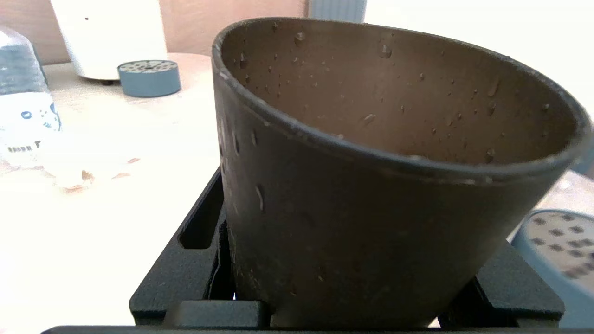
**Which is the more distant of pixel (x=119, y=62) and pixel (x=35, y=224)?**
pixel (x=119, y=62)

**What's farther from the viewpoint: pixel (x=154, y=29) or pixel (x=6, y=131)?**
pixel (x=154, y=29)

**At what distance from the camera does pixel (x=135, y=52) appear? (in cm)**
69.9 cm

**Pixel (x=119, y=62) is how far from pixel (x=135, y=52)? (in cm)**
4.3 cm

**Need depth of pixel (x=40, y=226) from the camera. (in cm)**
32.2 cm

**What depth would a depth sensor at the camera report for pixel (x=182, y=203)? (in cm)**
36.9 cm

